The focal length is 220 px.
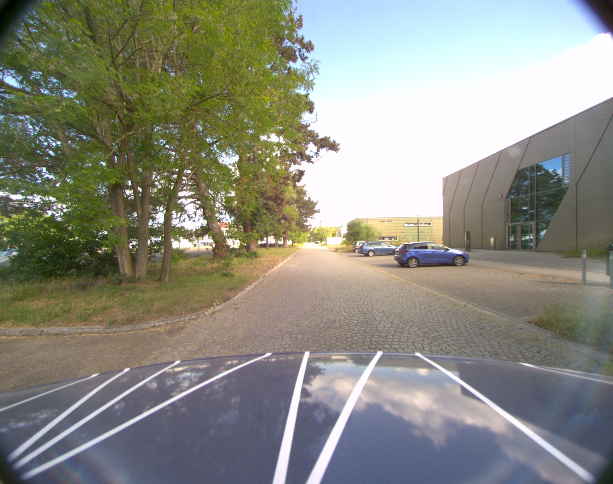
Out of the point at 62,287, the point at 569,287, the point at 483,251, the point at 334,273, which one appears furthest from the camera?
the point at 483,251

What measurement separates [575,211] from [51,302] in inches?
1092

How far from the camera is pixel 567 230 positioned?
1587 cm

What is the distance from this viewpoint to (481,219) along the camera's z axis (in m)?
23.7

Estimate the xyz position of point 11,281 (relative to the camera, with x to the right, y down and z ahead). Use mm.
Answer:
(-9001, 1123, 6541)

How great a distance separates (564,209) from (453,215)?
40.9 feet

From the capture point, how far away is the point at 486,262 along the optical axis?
1362 centimetres

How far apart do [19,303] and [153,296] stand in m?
2.68

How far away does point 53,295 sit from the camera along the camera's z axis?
5.76 m

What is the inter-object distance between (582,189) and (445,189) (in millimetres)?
15595

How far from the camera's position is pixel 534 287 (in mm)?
7276

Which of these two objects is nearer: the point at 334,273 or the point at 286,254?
the point at 334,273

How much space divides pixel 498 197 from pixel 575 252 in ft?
28.0

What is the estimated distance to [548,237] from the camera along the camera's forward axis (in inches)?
673

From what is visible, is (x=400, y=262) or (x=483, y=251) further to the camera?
(x=483, y=251)

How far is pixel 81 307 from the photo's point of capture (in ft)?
15.9

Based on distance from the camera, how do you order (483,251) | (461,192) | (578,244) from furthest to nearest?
1. (461,192)
2. (483,251)
3. (578,244)

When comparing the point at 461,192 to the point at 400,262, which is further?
the point at 461,192

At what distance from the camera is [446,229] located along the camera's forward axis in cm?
3001

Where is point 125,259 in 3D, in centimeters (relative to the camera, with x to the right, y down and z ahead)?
(-554, 45, 655)

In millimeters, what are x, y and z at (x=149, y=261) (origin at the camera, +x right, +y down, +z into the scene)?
(-5699, 612, 7775)

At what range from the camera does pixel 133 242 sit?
8.10 metres

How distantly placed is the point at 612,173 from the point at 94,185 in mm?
24604
